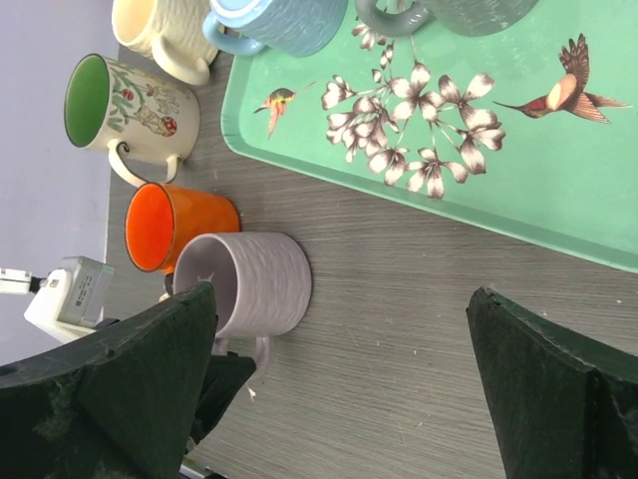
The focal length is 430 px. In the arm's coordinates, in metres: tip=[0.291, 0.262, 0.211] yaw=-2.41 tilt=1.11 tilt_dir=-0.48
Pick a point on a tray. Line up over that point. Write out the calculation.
Tray: at (632, 192)
Spot straight below the gripper: (503, 295)
Offset right in the image ≈ 0.083 m
Offset up in the image ≈ 0.064 m
Image right, in the arm's axes = (cos(yaw), sin(yaw)) = (cos(-2.41), sin(-2.41)) = (-0.744, -0.668)
Image up, in the arm's axes = (-sin(yaw), cos(yaw)) = (0.668, -0.744)
Move = offset right * image right + offset up * image up = 0.083 * (-0.744, -0.668) + 0.064 * (0.668, -0.744) = (-0.019, -0.103) m
Goal = tip + move = (0.291, 0.262) + (-0.019, -0.103) = (0.272, 0.159) m
Length of the move = sqrt((-0.019)^2 + (-0.103)^2) = 0.105 m
Lined up already (within 0.02 m)? 0.105 >= 0.02, so no
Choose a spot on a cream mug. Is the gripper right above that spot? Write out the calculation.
Cream mug: at (157, 25)
Spot straight below the gripper: (503, 295)
Offset right in the image ≈ -0.311 m
Offset up in the image ≈ 0.278 m
Image right, in the arm's axes = (cos(yaw), sin(yaw)) = (cos(-2.41), sin(-2.41)) = (-0.744, -0.668)
Image up, in the arm's axes = (-sin(yaw), cos(yaw)) = (0.668, -0.744)
Move = offset right * image right + offset up * image up = -0.311 * (-0.744, -0.668) + 0.278 * (0.668, -0.744) = (0.417, 0.001) m
Goal = tip + move = (0.291, 0.262) + (0.417, 0.001) = (0.708, 0.263) m
Length of the move = sqrt(0.417^2 + 0.001^2) = 0.417 m
Lined up (within 0.02 m)? 0.417 >= 0.02, so no
